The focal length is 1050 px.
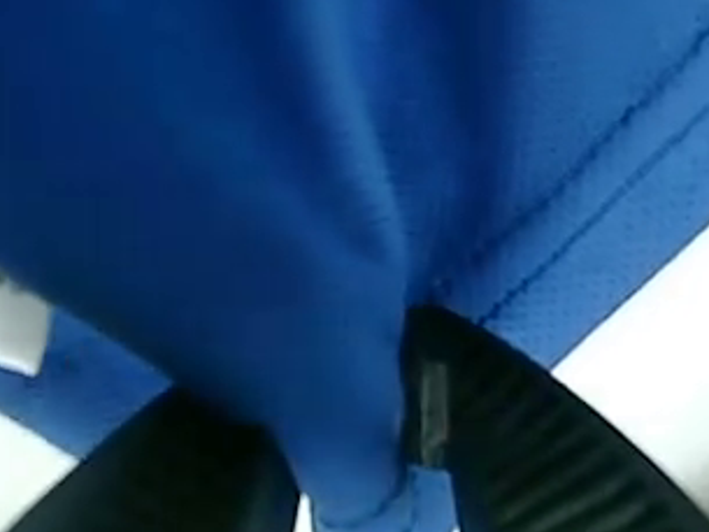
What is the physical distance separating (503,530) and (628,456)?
16mm

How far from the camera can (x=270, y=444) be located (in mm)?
121

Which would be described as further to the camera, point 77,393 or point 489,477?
point 77,393

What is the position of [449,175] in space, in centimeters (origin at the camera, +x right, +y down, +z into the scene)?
(1.2, -1.2, 13.6)

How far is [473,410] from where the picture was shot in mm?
114

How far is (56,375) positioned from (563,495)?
80 millimetres

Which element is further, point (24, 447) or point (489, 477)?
point (24, 447)

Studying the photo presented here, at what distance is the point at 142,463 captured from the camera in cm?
10.8

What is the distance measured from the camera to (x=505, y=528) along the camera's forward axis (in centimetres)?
9.6

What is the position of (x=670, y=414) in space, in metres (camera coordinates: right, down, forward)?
(0.048, 0.023, 0.157)

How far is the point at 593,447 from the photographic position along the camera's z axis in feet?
0.34

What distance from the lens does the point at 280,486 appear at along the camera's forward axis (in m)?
0.12

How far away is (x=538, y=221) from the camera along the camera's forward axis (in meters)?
0.14

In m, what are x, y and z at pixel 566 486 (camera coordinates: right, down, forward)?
(0.020, 0.021, 0.100)

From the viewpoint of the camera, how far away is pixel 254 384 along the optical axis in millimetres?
125

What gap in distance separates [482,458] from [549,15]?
5.3 cm

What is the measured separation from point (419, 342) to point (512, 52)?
0.123 ft

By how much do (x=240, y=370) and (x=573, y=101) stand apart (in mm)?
52

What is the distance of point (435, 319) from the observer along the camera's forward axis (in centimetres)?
13.3

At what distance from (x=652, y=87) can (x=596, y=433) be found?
46 millimetres
